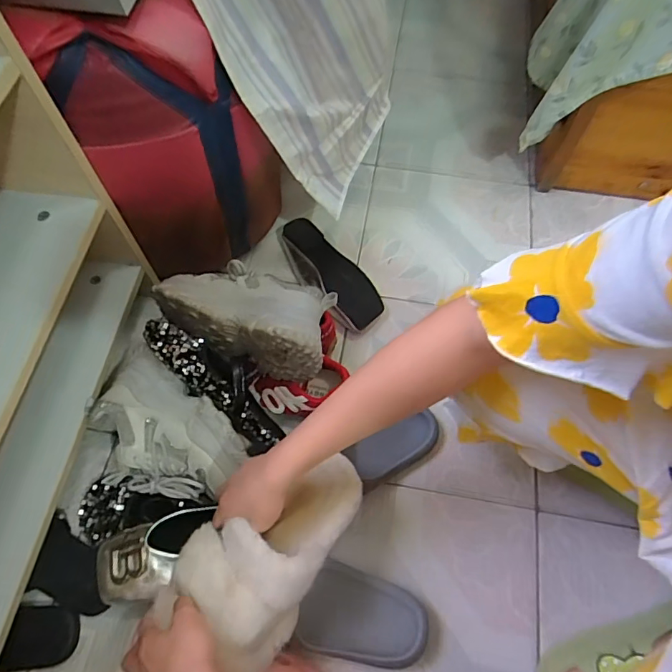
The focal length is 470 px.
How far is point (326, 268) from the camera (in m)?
0.77
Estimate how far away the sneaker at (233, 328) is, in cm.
62.5
